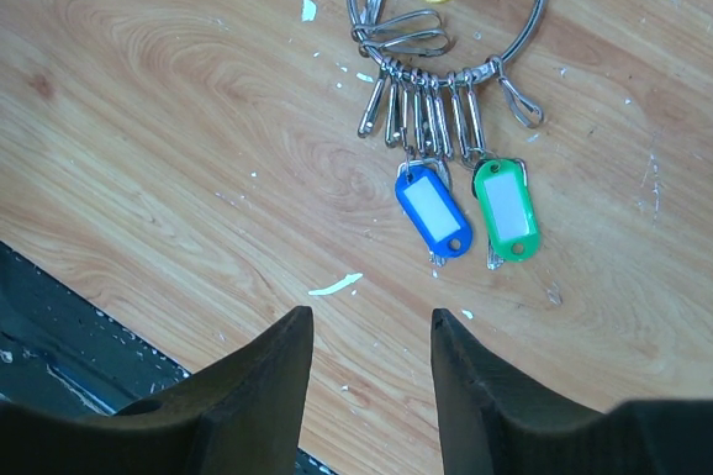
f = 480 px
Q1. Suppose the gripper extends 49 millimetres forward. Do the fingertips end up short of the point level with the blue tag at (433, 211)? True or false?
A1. true

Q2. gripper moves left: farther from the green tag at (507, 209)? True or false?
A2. true

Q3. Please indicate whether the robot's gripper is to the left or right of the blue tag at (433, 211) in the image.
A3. left

